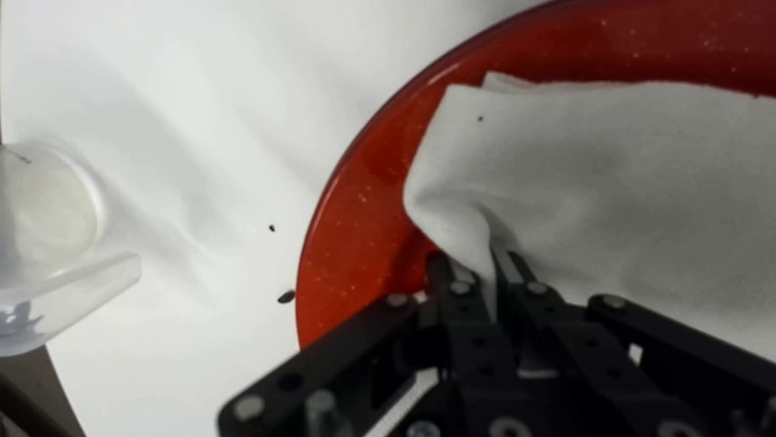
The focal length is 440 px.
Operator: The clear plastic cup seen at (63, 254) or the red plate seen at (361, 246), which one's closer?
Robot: red plate
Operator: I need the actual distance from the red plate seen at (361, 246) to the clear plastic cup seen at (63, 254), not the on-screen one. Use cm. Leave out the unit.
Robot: 20.9
